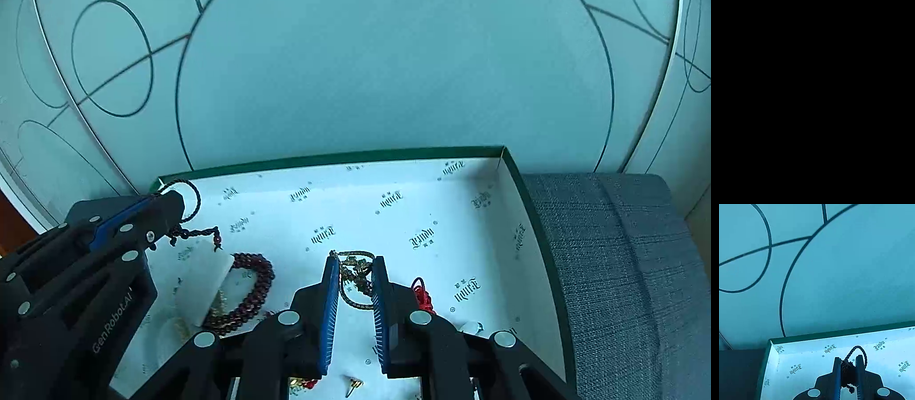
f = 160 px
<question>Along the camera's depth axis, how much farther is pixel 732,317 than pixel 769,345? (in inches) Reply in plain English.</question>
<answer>2.0 inches.</answer>
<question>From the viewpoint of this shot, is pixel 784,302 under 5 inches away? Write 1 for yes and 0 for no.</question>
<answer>0</answer>
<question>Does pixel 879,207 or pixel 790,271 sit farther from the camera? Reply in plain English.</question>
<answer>Looks like pixel 790,271.</answer>
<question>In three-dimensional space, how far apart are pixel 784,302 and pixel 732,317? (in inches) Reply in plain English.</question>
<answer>The distance is about 4.6 inches.</answer>
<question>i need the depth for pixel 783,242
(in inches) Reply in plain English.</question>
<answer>Somewhere near 7.4 inches.</answer>
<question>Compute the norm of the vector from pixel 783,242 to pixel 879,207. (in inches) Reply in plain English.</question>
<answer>About 4.8 inches apart.</answer>
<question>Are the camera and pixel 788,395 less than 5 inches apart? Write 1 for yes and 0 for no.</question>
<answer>0</answer>
